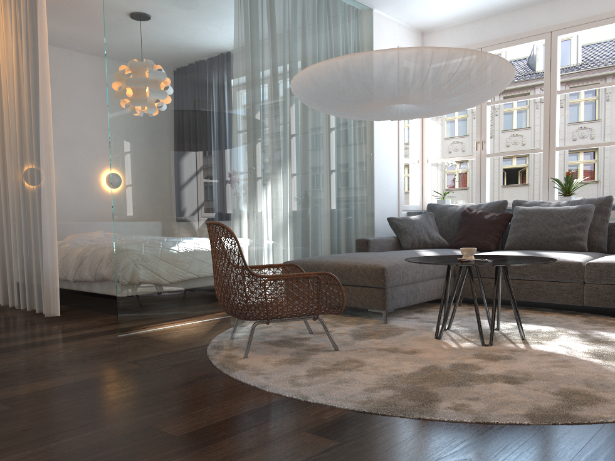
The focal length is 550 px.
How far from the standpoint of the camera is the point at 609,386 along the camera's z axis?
223cm

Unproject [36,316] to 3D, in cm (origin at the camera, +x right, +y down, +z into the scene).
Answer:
(-214, 68, 434)

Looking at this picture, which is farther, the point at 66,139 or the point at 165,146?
the point at 66,139

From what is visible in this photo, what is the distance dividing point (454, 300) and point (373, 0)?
2.92 metres

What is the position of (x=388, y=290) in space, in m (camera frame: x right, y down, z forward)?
(0.55, 0.41, 3.75)

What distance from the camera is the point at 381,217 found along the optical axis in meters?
5.73

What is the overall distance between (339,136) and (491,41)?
78.0 inches

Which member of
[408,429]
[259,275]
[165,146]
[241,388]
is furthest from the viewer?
[165,146]

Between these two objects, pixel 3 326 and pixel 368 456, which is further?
pixel 3 326

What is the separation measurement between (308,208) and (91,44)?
140 inches

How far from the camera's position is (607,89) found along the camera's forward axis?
5455 cm

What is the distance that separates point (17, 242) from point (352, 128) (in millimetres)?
3072

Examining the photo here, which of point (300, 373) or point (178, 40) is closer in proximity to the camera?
point (300, 373)

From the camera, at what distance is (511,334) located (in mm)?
3287

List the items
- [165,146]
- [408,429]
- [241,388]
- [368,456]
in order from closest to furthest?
[368,456] < [408,429] < [241,388] < [165,146]

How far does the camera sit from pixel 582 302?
12.5 feet

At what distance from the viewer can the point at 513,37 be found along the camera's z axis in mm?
5642

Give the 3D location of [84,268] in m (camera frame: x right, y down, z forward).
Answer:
(-1.83, 0.31, 4.53)

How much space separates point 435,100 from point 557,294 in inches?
64.6

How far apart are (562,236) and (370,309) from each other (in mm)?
1830

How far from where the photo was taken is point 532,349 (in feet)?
9.51

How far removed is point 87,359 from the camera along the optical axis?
2.89 metres

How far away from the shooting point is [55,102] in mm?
6541
